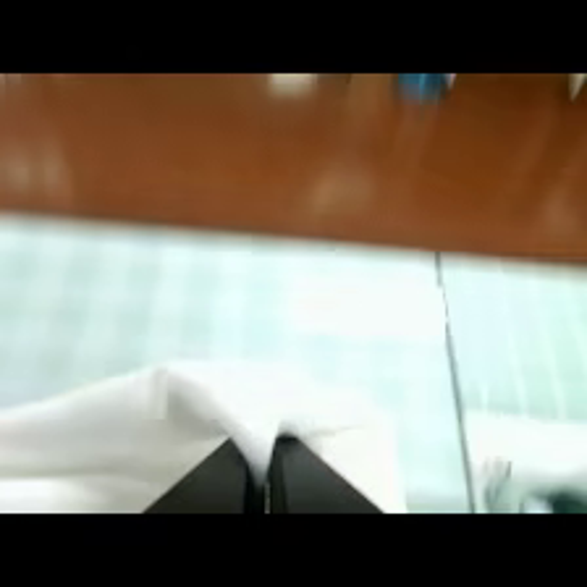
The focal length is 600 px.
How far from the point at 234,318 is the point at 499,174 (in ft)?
1.713

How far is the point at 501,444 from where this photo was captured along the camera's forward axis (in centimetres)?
71.2

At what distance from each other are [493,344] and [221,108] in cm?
56.6

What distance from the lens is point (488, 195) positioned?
0.941m

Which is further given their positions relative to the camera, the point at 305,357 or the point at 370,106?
the point at 370,106

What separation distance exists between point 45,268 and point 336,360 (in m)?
0.393

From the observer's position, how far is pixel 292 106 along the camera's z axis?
1.010 m

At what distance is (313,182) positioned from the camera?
3.011 feet

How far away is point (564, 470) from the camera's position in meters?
0.706

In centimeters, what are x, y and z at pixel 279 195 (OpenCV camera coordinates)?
(3.6, -19.6, 89.6)

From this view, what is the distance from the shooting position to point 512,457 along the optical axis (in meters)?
0.704

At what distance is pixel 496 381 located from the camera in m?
0.761

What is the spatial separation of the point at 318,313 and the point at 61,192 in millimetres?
403

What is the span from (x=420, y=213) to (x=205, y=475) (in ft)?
2.699

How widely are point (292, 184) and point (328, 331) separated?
0.266 metres

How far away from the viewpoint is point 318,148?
0.961 meters

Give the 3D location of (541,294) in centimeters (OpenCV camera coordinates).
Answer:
(40.1, -4.4, 84.3)

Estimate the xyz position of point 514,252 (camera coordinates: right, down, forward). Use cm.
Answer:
(38.1, -10.8, 88.2)

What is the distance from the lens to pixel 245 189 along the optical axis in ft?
2.934
